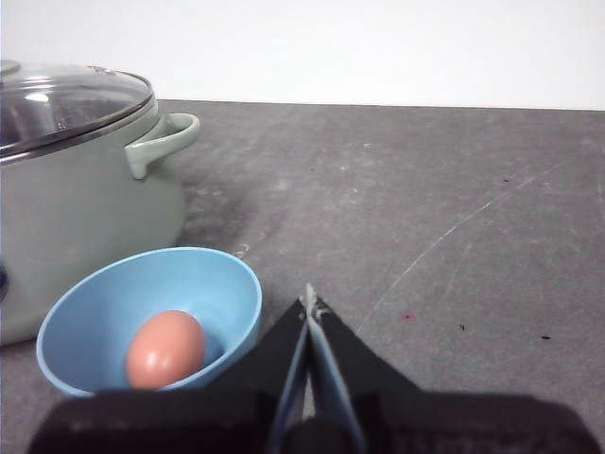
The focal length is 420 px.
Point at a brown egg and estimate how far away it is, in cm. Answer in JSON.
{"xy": [167, 349], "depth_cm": 24.1}
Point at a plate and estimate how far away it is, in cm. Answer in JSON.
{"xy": [228, 285], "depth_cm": 28.5}
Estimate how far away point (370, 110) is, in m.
0.73
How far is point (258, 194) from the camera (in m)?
0.48
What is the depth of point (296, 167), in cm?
54.0
